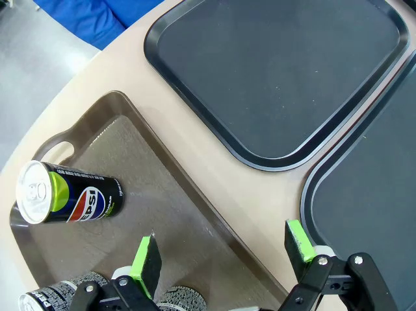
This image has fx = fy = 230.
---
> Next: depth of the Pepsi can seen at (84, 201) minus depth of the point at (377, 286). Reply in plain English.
The Pepsi can seen at (84, 201) is more remote from the camera than the point at (377, 286) by 11.6 cm.
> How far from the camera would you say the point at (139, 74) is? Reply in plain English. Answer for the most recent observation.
Looking through the camera, the point at (139, 74) is about 27.5 cm away.
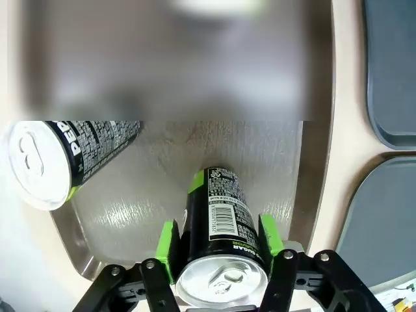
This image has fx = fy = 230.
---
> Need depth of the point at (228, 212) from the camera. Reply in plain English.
The camera sees the point at (228, 212) at a depth of 12.7 cm.
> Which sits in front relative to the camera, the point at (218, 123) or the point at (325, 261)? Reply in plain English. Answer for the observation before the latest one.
Between the point at (325, 261) and the point at (218, 123), the nearer to the camera turns out to be the point at (325, 261).
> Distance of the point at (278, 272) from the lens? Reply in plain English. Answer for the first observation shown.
The z-distance from the camera to the point at (278, 272) is 22.7 cm.
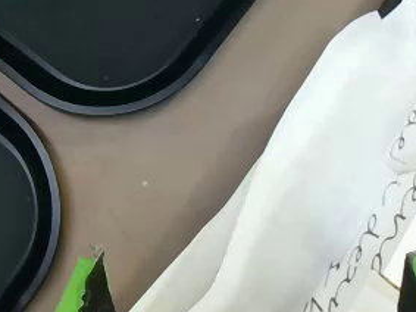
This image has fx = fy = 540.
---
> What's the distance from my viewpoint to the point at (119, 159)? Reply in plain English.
Along the camera's viewing axis, the point at (119, 159) is 22.9 cm out.
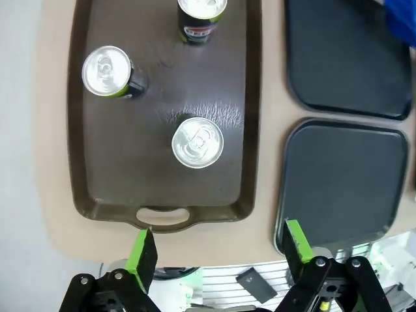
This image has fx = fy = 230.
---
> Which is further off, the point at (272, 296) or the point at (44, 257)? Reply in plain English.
Depth comparison of the point at (272, 296) and the point at (44, 257): the farther is the point at (272, 296).
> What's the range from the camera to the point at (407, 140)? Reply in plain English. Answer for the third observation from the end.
The scene depth at the point at (407, 140) is 20.8 cm.
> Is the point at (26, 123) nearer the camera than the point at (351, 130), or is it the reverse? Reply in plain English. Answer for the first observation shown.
Checking the point at (26, 123) against the point at (351, 130), the one with less depth is the point at (351, 130).
